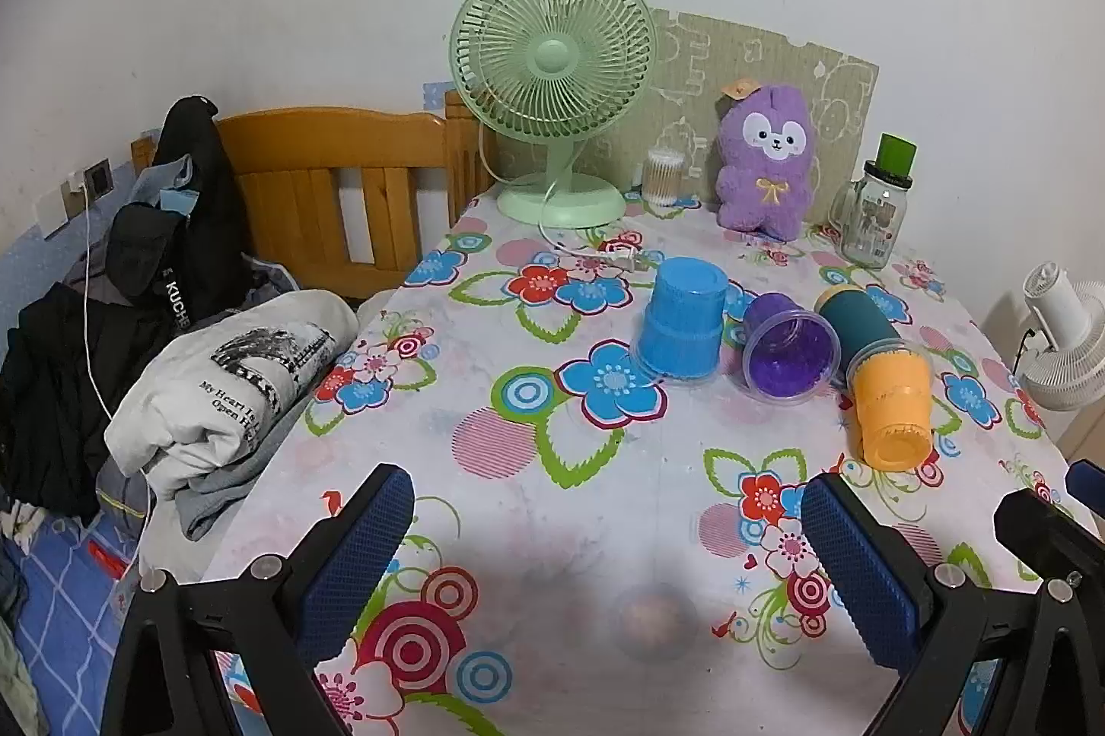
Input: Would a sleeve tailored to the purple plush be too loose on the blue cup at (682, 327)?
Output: yes
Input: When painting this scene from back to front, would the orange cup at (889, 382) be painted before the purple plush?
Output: no
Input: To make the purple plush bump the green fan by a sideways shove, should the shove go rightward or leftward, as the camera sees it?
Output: leftward
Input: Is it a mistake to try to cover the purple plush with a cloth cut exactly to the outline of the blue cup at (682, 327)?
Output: yes
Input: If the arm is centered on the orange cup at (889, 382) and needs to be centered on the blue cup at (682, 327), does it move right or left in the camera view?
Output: left
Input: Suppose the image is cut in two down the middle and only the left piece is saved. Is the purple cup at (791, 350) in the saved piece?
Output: no
